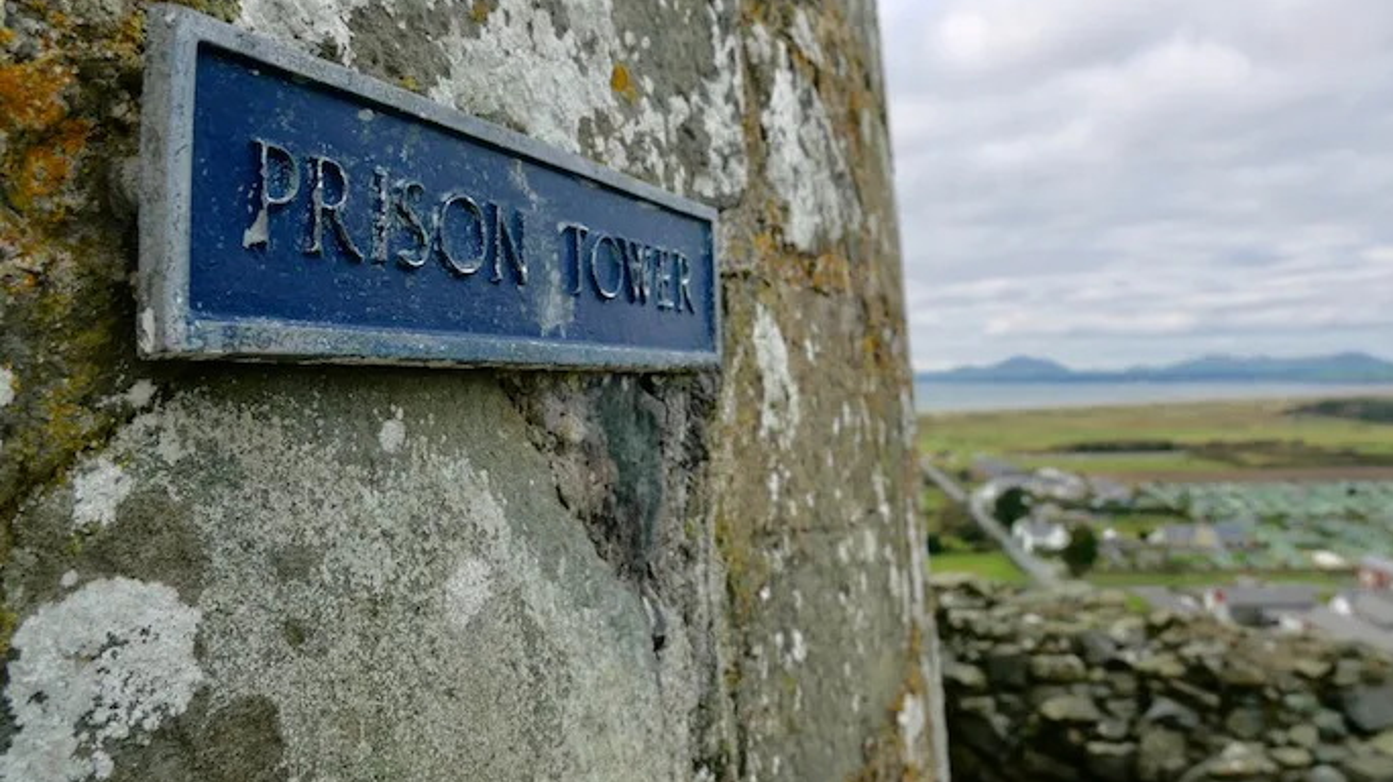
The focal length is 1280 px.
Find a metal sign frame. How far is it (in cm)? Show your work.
Pixel: (341, 339)
Endpoints: (141, 163), (719, 339)
Size in pixels = √((719 − 141)² + (339 − 163)²) = 604 px
True size ≈ 27.5 cm
Depth = focal length × true size / size in pixels = 1280 × 27.5 / 604 = 58.3 cm
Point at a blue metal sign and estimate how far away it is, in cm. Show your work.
Pixel: (392, 227)
Endpoints: (143, 161), (717, 308)
Size in pixels = √((717 − 143)² + (308 − 161)²) = 593 px
True size ≈ 28.5 cm
Depth = focal length × true size / size in pixels = 1280 × 28.5 / 593 = 61.5 cm
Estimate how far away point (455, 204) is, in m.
0.634
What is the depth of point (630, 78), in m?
0.708
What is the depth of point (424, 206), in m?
0.626
